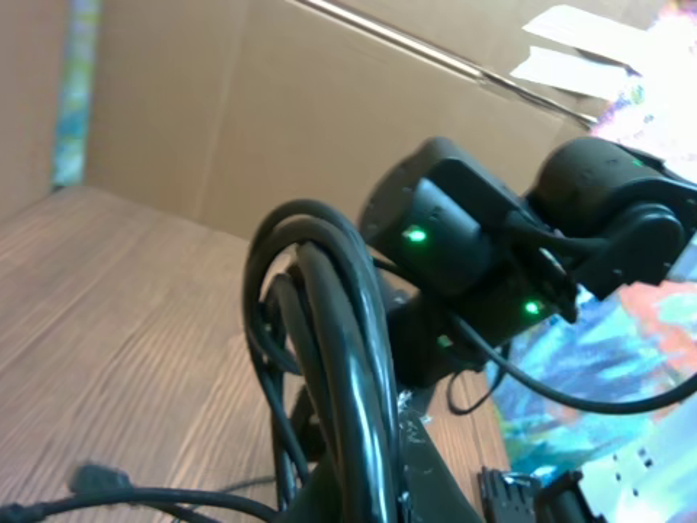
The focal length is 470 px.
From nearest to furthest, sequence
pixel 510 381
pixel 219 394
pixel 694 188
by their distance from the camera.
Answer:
pixel 694 188, pixel 219 394, pixel 510 381

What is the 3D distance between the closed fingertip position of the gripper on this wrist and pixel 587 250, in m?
0.176

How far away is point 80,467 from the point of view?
1.556 feet

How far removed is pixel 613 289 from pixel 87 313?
2.061 ft

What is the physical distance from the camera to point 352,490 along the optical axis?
2.38 inches

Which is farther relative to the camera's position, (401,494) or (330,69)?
(330,69)

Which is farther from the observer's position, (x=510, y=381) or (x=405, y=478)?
(x=510, y=381)

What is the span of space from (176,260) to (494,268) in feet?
2.145

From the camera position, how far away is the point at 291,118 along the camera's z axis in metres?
0.808

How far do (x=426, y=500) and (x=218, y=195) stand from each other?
880 millimetres

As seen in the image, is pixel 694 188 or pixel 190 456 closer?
pixel 694 188

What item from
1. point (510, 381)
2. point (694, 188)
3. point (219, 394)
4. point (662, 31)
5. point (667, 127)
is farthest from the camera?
point (510, 381)

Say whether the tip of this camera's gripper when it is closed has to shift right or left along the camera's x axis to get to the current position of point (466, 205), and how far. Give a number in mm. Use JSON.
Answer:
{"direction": "right", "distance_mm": 54}

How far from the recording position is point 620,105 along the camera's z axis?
765mm

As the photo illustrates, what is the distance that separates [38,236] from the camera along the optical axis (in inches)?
29.10

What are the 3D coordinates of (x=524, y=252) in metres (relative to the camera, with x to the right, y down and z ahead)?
(0.096, -0.005, 0.250)

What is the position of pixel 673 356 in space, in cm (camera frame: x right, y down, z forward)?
(74.0, 21.7, 100.8)

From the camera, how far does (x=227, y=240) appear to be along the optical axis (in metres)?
0.904

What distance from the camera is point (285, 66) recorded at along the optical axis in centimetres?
77.0

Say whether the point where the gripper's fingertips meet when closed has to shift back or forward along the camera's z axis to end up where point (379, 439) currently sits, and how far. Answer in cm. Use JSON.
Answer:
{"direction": "back", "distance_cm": 3.1}

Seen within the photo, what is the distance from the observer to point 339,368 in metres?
0.067

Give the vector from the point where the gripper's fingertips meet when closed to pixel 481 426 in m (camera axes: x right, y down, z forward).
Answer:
(0.196, 0.218, 0.610)

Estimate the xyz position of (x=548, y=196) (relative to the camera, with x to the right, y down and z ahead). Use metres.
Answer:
(0.114, -0.037, 0.260)

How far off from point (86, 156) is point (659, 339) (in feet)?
3.999

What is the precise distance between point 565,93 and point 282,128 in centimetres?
47.9

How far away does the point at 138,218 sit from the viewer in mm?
867

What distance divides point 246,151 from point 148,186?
20.0 cm
